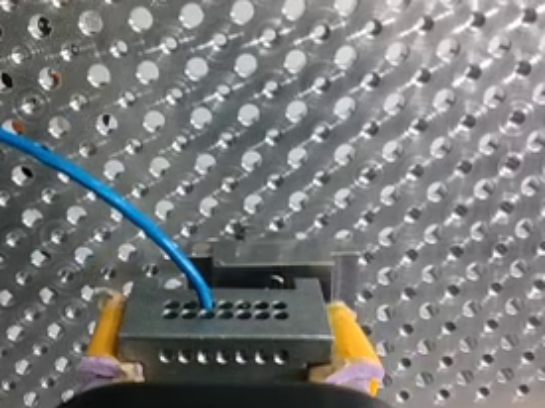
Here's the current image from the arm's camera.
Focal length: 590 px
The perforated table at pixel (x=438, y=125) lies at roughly 0.250 metres from the camera.
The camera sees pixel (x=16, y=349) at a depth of 0.274 metres.
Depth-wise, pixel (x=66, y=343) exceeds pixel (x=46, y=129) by 0.037 metres.
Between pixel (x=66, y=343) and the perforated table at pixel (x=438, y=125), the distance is 0.193 metres.
